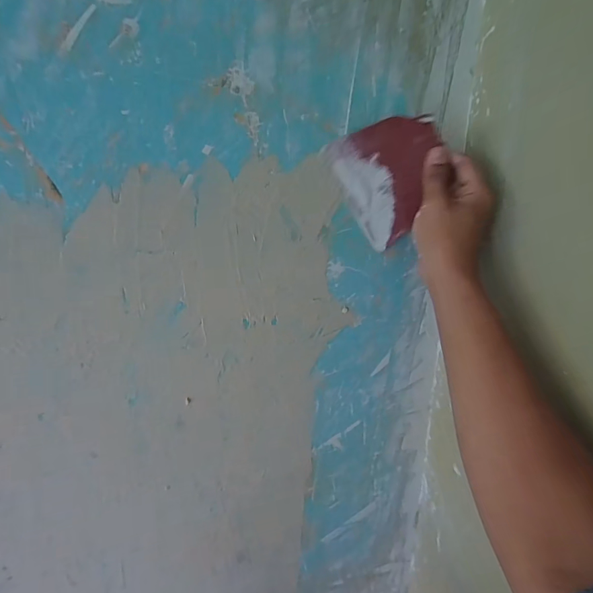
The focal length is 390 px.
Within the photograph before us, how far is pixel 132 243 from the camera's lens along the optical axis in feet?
1.070

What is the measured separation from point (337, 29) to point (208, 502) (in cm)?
48.5

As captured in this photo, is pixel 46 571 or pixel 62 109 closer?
pixel 62 109

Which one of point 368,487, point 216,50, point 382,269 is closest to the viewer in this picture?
point 216,50

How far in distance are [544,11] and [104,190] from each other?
0.408m

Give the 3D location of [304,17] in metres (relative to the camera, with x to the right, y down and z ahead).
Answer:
(0.007, -0.240, 0.334)

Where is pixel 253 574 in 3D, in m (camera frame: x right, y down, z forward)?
(-0.052, 0.334, 0.467)

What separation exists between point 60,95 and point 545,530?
0.474 metres

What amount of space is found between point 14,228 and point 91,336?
10.1cm

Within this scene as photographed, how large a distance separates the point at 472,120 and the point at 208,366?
377 millimetres

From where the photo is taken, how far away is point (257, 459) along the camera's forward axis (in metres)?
0.426

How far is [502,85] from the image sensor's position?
38.4 cm

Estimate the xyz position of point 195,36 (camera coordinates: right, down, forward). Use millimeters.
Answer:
(-79, -205, 307)

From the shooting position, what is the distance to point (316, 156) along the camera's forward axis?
36.8cm

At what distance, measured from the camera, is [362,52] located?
1.189 ft

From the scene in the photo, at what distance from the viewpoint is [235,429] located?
0.405 metres

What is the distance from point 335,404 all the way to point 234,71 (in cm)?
35.3

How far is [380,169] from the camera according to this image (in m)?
0.382

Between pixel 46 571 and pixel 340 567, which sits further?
pixel 340 567

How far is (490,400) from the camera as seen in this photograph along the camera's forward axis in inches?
12.96

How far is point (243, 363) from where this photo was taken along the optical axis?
39.4 cm

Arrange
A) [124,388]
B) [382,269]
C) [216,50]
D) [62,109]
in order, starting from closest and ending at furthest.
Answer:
1. [62,109]
2. [216,50]
3. [124,388]
4. [382,269]

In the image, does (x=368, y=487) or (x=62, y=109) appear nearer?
(x=62, y=109)
